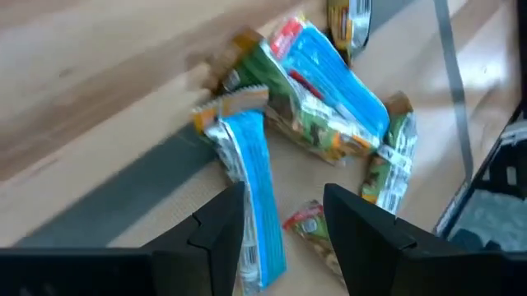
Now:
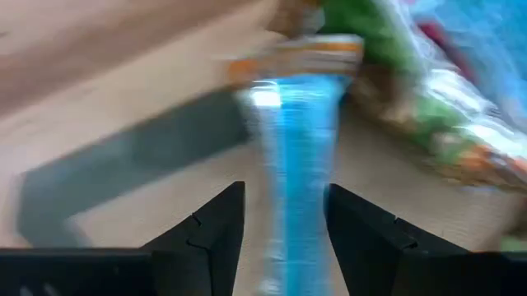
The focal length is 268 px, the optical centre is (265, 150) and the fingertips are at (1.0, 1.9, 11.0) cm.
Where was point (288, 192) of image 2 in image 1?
[254, 191]
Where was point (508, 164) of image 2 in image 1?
[350, 139]
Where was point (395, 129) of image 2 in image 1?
[294, 135]
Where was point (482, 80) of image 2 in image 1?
[325, 98]
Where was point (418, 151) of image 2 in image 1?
[308, 145]
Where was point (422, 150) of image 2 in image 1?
[309, 143]
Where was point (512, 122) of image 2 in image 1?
[344, 117]
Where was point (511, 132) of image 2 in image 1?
[346, 123]
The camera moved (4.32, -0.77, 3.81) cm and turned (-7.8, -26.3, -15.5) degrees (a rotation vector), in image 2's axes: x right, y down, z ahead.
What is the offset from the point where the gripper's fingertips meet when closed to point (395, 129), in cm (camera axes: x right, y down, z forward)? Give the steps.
Same point in image 1: (294, 135)
Lens distortion: small
With the camera's turn undone = (294, 135) rotated by (7.8, 26.3, 15.5) degrees = (445, 121)
Parallax in x = 445 - 395 = 50 px
Pixels from centre = 445 - 265 = 180 px
Depth = (focal length × move right - pixels from centre × move ahead) / parallax = (268 × 4.32 - 180 × 3.81) / 50 = (1157.76 - 685.8) / 50 = 471.96 / 50 = 9.4 cm
Right of the camera = (x - centre x) × depth / focal length = (395 - 265) × 9.4 / 268 = 4.6 cm
Down from the camera = (y - centre y) × depth / focal length = (129 - 150) × 9.4 / 268 = -0.7 cm
From the fingertips = (right, down, depth) - fingertips = (4.6, -0.7, 9.4) - (1.0, 1.9, 11.0) = (3.6, -2.6, -1.6) cm
Would the fingertips close on that exact spot? no
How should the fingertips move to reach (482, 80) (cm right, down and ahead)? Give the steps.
Same point in image 1: (325, 98)
Lens distortion: small, but the parallax is too slight for a reliable depth
Estimated depth ≈ 9.0 cm
Right of the camera = (x - centre x) × depth / focal length = (482 - 265) × 9.0 / 268 = 7.3 cm
Down from the camera = (y - centre y) × depth / focal length = (80 - 150) × 9.0 / 268 = -2.4 cm
From the fingertips = (right, down, depth) - fingertips = (7.3, -2.4, 9.0) - (1.0, 1.9, 11.0) = (6.3, -4.3, -2.0) cm
Would the fingertips close on that exact spot? no
